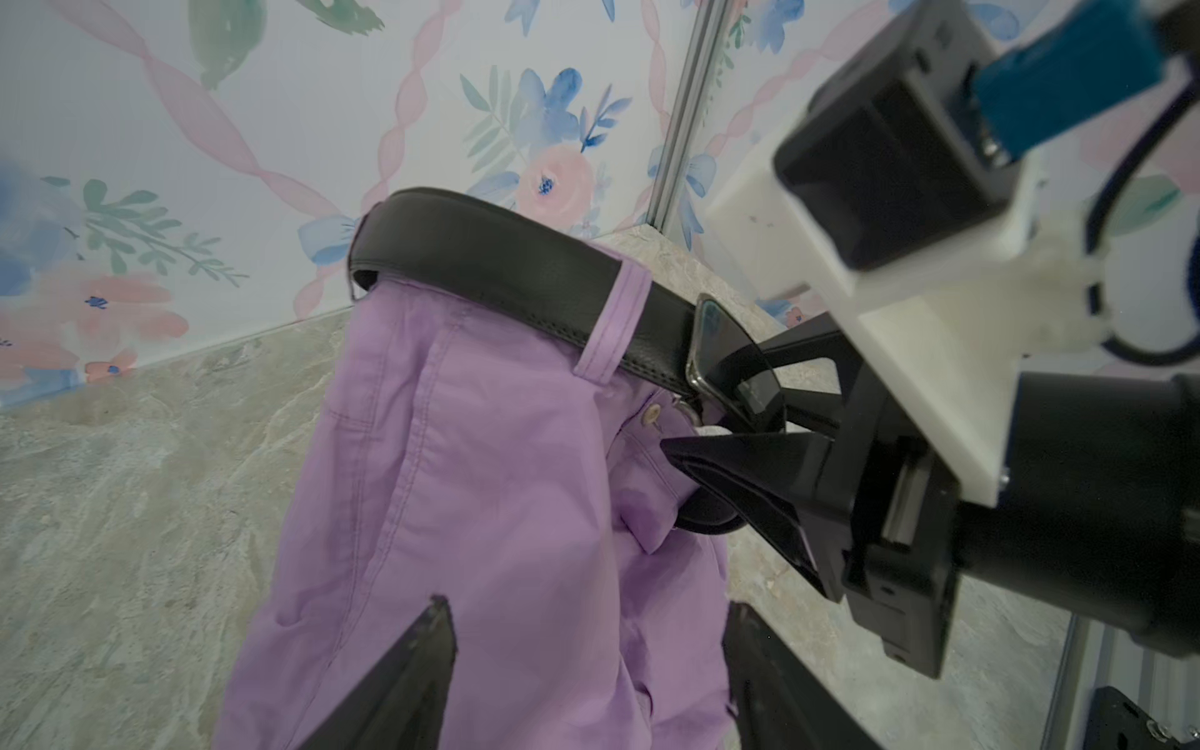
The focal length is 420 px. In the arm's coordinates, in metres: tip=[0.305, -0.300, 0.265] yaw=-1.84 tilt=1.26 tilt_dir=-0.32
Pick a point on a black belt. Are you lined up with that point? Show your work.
Black belt: at (439, 238)
Spot straight below the gripper: below the image
Error right in the image ≈ -0.057 m
Error up in the image ≈ 0.106 m
Image right, in the arm's axes = (cos(yaw), sin(yaw)) = (cos(-1.84), sin(-1.84)) = (-0.266, -0.964)
Image up, in the arm's axes = (-sin(yaw), cos(yaw)) = (0.964, -0.266)
Move = error right × image right + error up × image up = -0.057 × (-0.266, -0.964) + 0.106 × (0.964, -0.266) = (0.117, 0.027) m
Goal = tip + move = (0.305, -0.300) + (0.117, 0.027) = (0.422, -0.273) m
Distance to move = √(0.117² + 0.027²) = 0.120 m
Lined up (within 0.02 m)? 0.120 ≥ 0.02, so no
